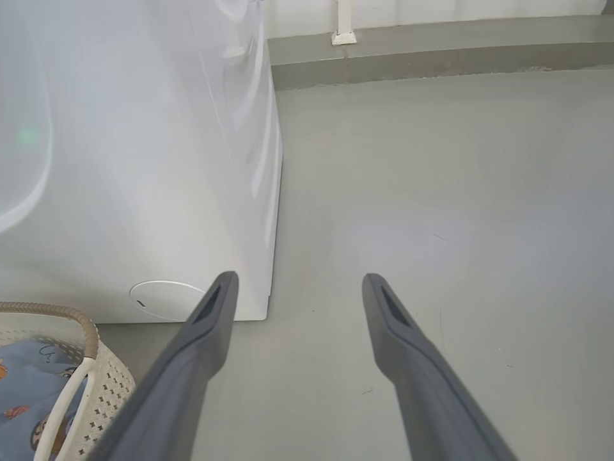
Q1. Where along the depth axis is the basket at (x=96, y=339), counting from the camera? Answer in meters.
A1. about 0.294 m

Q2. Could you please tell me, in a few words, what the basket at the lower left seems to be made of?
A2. Light-coloured plastic

Q3. quick q: pixel (x=123, y=120) farther from cam than pixel (x=88, y=235)? (Y/N)
A3. N

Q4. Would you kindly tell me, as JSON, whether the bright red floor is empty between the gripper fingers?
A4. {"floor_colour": "grey, not bright red", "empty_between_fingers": true}

Q5. Given the wall skirting at (x=456, y=57) and pixel (x=12, y=327), return the one farther from the camera.
A5. the wall skirting at (x=456, y=57)

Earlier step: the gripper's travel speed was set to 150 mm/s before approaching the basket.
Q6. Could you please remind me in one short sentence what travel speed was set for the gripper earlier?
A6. The gripper's travel speed was set to 150 mm/s.

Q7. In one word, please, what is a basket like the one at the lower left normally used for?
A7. Storage

